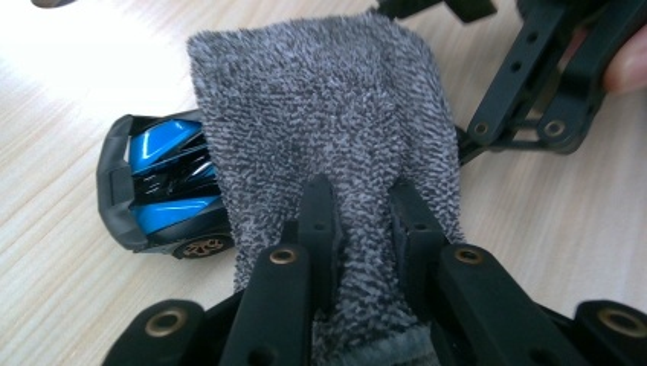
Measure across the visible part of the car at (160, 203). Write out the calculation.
Physical span ≈ 6.7 cm
Edge pixels: (139, 116), (173, 256)
Span in the image = √((173 − 139)² + (256 − 116)²) = 144 px
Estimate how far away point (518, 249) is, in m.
0.14
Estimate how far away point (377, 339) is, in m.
0.08
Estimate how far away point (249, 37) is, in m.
0.14
